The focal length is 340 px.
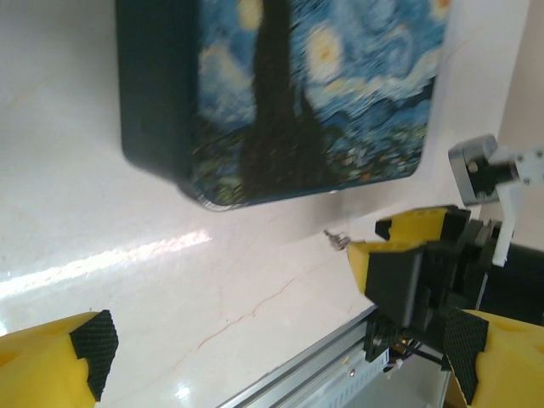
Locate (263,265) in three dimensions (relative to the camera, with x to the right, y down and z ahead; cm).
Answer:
(-0.7, 4.7, 25.6)

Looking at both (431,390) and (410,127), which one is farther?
(431,390)

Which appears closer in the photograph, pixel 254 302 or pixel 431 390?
pixel 254 302

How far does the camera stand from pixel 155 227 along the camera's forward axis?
0.187 meters

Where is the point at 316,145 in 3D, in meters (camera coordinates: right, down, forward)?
(0.019, -0.025, 0.146)

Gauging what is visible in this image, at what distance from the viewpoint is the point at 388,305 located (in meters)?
0.242

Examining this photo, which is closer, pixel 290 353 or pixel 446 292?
pixel 446 292

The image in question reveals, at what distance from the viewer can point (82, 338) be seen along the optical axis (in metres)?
0.081

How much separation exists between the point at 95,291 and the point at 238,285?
98 mm

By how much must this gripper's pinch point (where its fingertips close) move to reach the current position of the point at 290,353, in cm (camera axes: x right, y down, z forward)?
(1.5, 10.5, 21.8)

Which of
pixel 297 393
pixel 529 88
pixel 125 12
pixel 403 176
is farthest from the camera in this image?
pixel 529 88

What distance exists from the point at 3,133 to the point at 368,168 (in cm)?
16.6

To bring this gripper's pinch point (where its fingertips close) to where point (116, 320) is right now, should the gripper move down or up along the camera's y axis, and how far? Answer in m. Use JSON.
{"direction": "down", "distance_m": 0.030}

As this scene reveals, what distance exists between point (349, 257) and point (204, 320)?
0.125 m

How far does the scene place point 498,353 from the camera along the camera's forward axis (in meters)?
0.073

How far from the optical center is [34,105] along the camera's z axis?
0.136 meters

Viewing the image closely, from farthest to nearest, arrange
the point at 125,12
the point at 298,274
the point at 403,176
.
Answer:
the point at 298,274 > the point at 403,176 > the point at 125,12

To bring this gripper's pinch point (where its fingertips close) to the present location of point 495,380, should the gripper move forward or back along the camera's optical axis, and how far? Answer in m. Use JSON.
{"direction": "back", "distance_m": 0.020}

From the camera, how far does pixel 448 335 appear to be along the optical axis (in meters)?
0.093

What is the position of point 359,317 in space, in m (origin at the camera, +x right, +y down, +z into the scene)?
(0.102, 0.134, 0.391)

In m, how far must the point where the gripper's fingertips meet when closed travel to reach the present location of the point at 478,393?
0.051

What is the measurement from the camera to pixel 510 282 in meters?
0.214

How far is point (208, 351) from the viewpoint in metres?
0.239

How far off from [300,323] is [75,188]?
22.8 cm

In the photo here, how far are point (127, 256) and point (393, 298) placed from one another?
179mm

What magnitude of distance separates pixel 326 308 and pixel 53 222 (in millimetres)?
259

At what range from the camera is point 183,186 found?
0.379 ft
